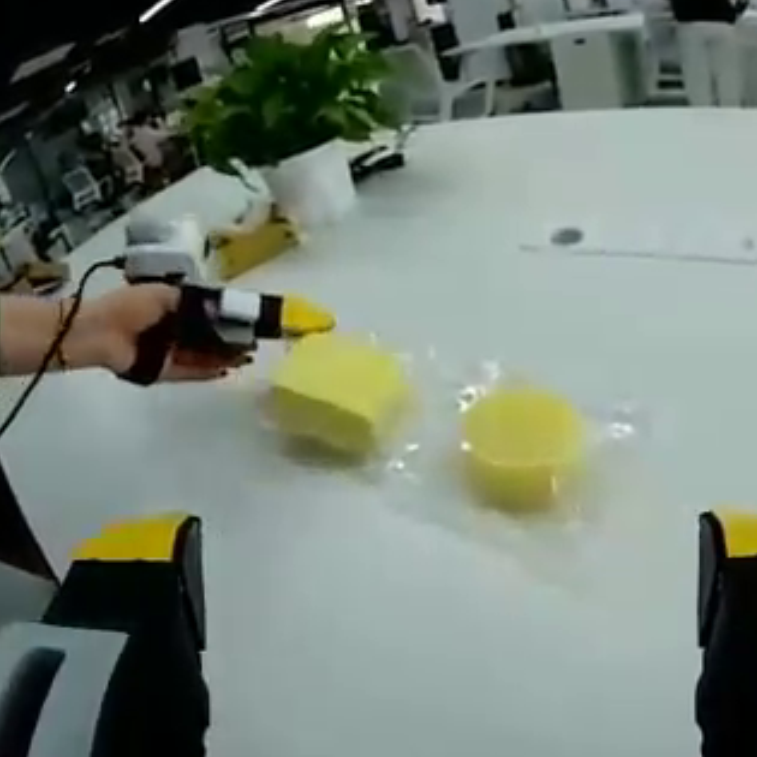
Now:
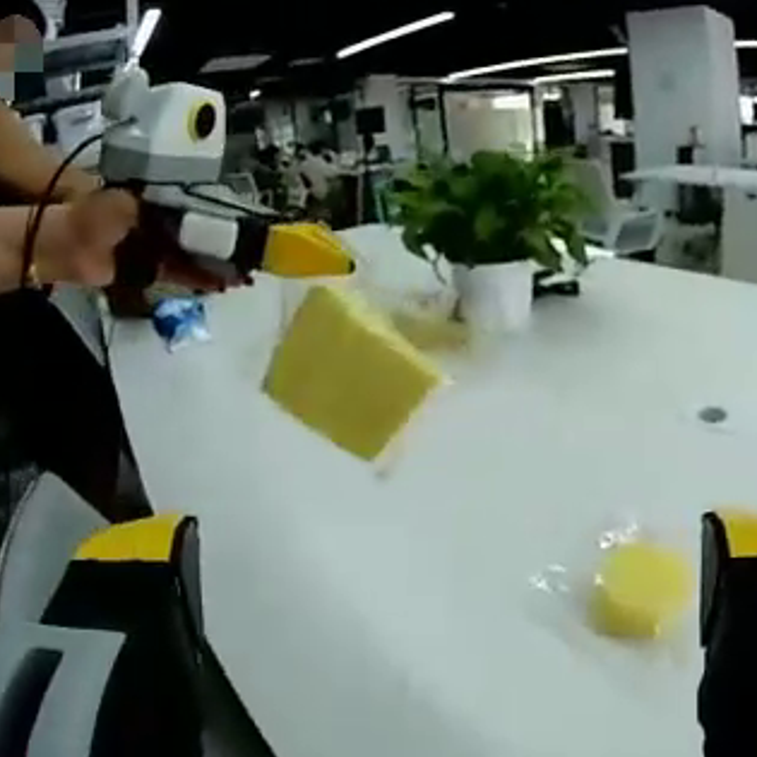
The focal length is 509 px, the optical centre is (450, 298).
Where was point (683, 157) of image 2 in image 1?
[504, 23]
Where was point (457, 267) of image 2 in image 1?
[264, 171]
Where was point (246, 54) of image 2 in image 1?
[51, 49]
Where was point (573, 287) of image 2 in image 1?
[397, 159]
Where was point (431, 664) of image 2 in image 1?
[310, 599]
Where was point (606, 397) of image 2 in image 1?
[446, 252]
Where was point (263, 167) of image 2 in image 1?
[94, 155]
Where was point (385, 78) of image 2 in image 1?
[194, 29]
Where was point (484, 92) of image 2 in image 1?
[295, 15]
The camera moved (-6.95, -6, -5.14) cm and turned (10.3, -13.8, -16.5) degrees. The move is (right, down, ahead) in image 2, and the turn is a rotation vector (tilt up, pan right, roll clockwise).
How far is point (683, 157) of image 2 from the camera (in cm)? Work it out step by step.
In image 1: (504, 23)
Lens distortion: too large to triangulate
Estimated depth ≈ 490.2 cm
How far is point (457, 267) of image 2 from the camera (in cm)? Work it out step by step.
In image 1: (264, 171)
Lens distortion: too large to triangulate
Estimated depth ≈ 89.1 cm
